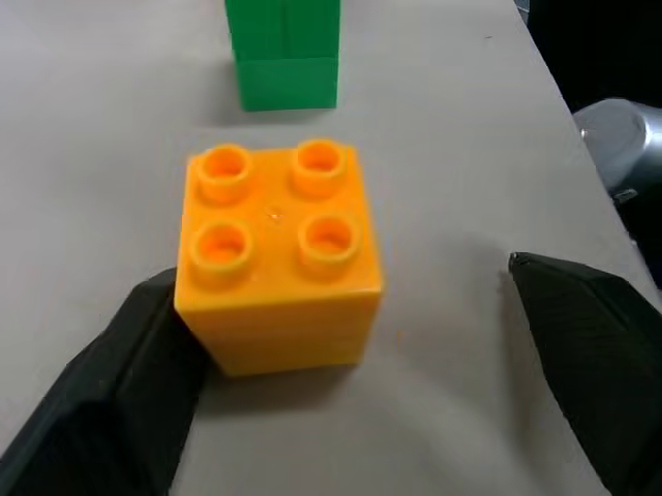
distance from camera to pixel (618,332): 62 millimetres
pixel (568,235) distance from lens: 107 millimetres
pixel (279,329) depth from viewpoint: 68 millimetres
pixel (313,302) depth estimate: 66 millimetres
